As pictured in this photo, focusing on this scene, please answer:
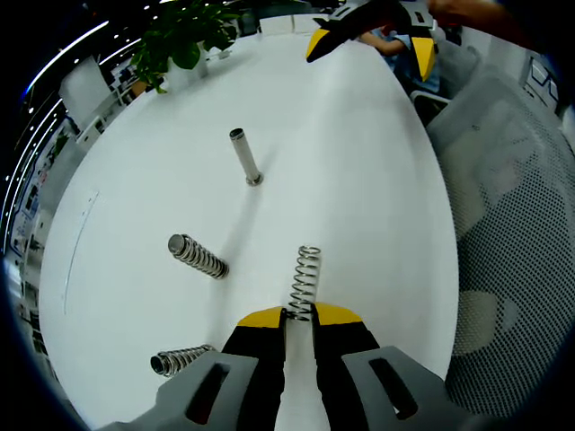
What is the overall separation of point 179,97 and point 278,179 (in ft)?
1.496

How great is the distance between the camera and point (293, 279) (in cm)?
13.4

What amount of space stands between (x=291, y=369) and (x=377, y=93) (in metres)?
0.388

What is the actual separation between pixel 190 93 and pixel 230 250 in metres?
0.463

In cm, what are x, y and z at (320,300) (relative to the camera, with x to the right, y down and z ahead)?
(1.8, 5.8, 12.5)

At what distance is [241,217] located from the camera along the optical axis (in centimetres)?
16.3

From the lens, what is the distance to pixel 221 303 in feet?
0.426

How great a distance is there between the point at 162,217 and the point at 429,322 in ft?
0.902

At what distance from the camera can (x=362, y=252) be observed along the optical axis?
0.453ft

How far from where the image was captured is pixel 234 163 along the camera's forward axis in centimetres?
19.7

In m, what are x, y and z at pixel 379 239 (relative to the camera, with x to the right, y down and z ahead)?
(0.068, 0.016, 0.141)

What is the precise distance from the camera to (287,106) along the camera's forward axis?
246mm

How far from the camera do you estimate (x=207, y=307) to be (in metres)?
0.128

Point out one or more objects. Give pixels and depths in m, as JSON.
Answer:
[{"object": "loose spring", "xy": [305, 281], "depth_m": 0.133}]

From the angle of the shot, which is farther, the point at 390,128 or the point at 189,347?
the point at 390,128

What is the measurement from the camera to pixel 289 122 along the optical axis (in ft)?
0.734

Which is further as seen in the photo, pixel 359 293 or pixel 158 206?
pixel 158 206

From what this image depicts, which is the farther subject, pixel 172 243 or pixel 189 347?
pixel 189 347
